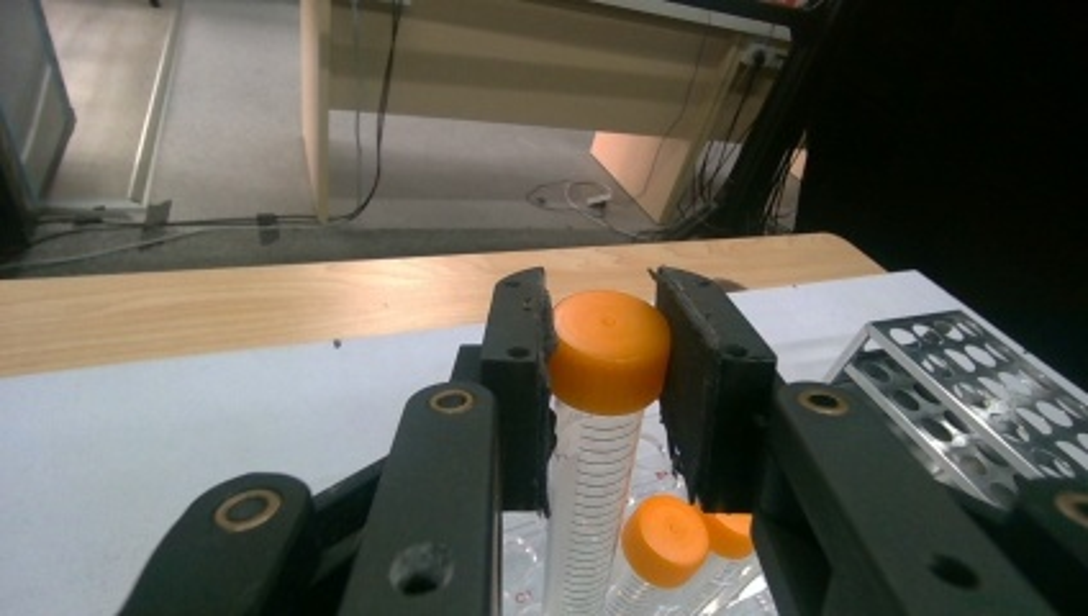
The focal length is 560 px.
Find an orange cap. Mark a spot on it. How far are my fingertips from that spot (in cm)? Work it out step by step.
Where the fingertips would meet: pixel (593, 318), depth ≈ 11.2 cm
Orange cap: pixel (609, 360), depth ≈ 9.2 cm
Ahead = object depth − fingertip depth = 9.2 − 11.2 = -2.0 cm
Right of the fingertips ≈ 0.1 cm
Down from the fingertips ≈ 0.7 cm
Distance = √(ahead² + right² + down²) = √((-2.0)² + 0.1² + 0.7²) = 2.1 cm
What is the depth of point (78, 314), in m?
0.32
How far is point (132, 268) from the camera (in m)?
1.25
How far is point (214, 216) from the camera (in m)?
1.47
